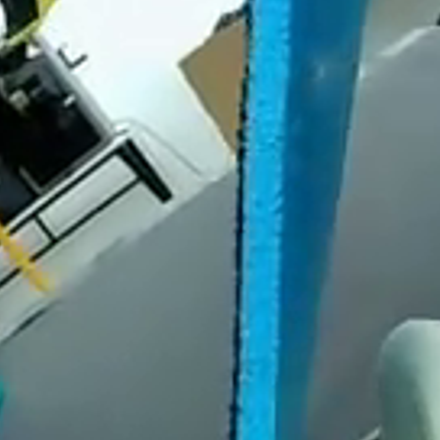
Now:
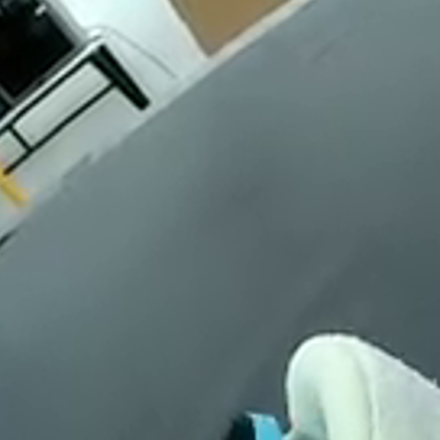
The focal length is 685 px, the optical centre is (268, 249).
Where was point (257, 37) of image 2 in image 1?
hidden
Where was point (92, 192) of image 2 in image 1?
[128, 271]
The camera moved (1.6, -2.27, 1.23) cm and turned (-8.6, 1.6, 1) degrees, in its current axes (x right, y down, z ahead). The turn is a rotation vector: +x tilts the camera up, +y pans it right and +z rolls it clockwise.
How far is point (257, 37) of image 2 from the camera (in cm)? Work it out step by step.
In image 1: hidden, so can't triangulate
Depth ~ 84.9 cm
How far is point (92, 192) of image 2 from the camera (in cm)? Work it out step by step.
In image 1: (128, 271)
Lens distortion: too large to triangulate
Depth ~ 74.8 cm
